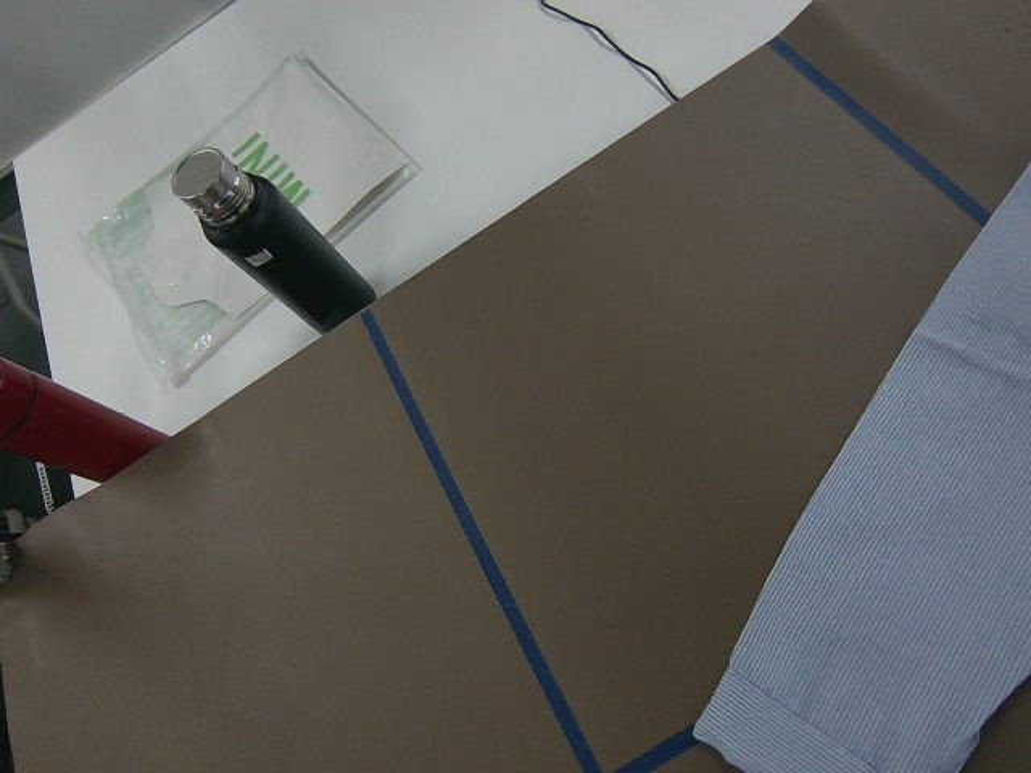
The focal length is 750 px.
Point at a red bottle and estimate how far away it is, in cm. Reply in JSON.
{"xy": [57, 429], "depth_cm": 59.2}
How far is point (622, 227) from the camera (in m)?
0.580
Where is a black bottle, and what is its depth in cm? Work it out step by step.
Pixel: (276, 248)
Edges: (241, 268), (299, 210)
Span in the image = √((299 − 241)² + (268 − 210)²) = 82 px
True span ≈ 7.0 cm
Distance = focal length × true span / span in the image = 750 × 7.0 / 82 = 64.0 cm
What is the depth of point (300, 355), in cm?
63.2
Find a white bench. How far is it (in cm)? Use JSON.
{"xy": [484, 95], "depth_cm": 83.1}
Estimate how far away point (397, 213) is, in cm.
80.4
